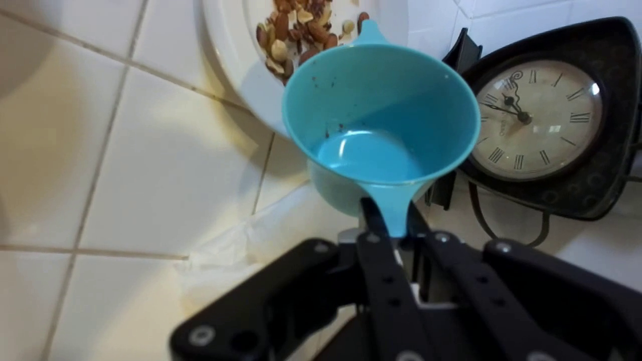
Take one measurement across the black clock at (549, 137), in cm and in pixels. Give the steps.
Actual size ~ 17.6 cm
Edges: (548, 213), (552, 30)
Apparent size = sqrt((552 - 548)**2 + (213 - 30)**2) = 183 px
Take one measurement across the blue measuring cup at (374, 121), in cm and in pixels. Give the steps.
Actual size ~ 8.9 cm
Edges: (318, 192), (427, 55)
Apparent size = sqrt((427 - 318)**2 + (192 - 55)**2) = 175 px
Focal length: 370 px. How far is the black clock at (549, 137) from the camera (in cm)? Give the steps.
Distance from the camera = focal length * actual size / apparent size = 370 * 17.6 / 183 = 35.6 cm
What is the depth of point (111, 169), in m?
0.219
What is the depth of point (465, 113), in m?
0.177
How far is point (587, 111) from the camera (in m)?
0.331
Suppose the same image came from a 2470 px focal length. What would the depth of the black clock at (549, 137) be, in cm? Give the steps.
Distance from the camera = focal length * actual size / apparent size = 2470 * 17.6 / 183 = 237.6 cm
